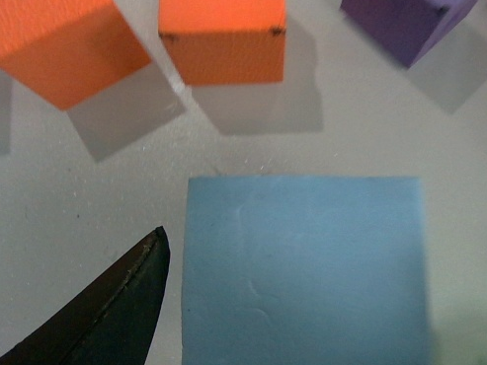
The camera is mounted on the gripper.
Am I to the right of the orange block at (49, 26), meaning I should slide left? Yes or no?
yes

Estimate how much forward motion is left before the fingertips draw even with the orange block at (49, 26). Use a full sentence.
The gripper's remaining advance to be level with the orange block at (49, 26) is 9.7 cm.

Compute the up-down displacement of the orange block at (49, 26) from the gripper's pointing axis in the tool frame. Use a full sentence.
Looking through the wrist camera, the vertical separation between the gripper's forward line and the orange block at (49, 26) is 2.7 cm up.

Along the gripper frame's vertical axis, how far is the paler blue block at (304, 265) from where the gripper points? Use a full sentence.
The up/down move of the end effector in its own frame that lines it up with the paler blue block at (304, 265) is 0.2 cm down.

